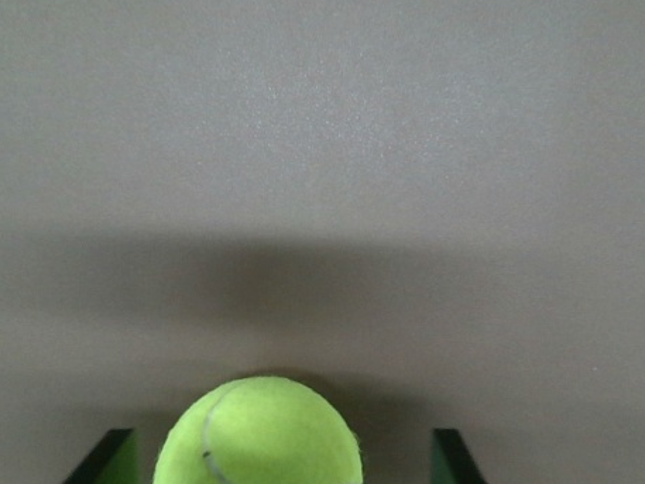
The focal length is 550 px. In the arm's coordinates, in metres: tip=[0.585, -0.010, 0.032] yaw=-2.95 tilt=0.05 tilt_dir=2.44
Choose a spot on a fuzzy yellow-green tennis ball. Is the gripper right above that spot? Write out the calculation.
Fuzzy yellow-green tennis ball: at (257, 473)
Going straight down, the gripper lands at: (284, 442)
Gap right in the picture ≈ -0.007 m
Gap up in the picture ≈ -0.002 m
Picture right, in the arm's axes = (cos(yaw), sin(yaw)) = (cos(-2.95), sin(-2.95)) = (-0.982, -0.190)
Picture up, in the arm's axes = (-sin(yaw), cos(yaw)) = (0.190, -0.982)
Move = gap right · picture right + gap up · picture up = -0.007 · (-0.982, -0.190) + (-0.002) · (0.190, -0.982) = (0.006, 0.003) m
Target = tip + move = (0.585, -0.010) + (0.006, 0.003) = (0.591, -0.007) m
Length of the move = √(0.006² + 0.003²) = 0.007 m
Lined up (within 0.02 m)? 0.007 < 0.02, so yes
